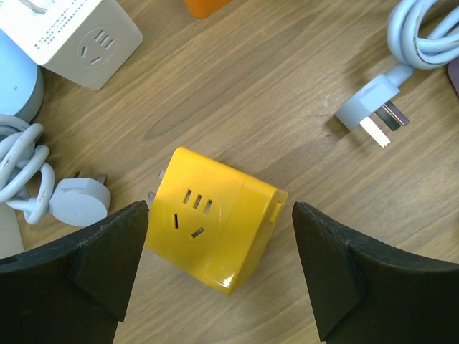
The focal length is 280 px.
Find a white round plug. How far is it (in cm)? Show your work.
Position in the image: (82, 201)
Edge pixels: (53, 195), (108, 208)
Size in pixels = sqrt((108 - 53)**2 + (208 - 195)**2) = 57 px
Actual size ~ 3.5 cm
Depth = focal length * actual size / size in pixels = 280 * 3.5 / 57 = 17.2 cm
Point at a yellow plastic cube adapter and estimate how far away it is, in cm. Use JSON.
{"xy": [215, 229], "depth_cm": 13.8}
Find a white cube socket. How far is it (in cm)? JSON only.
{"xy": [72, 36], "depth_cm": 16.0}
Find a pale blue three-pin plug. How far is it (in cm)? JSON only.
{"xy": [366, 101], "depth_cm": 16.2}
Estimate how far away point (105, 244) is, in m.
0.101
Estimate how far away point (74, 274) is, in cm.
8.1
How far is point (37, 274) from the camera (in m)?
0.067
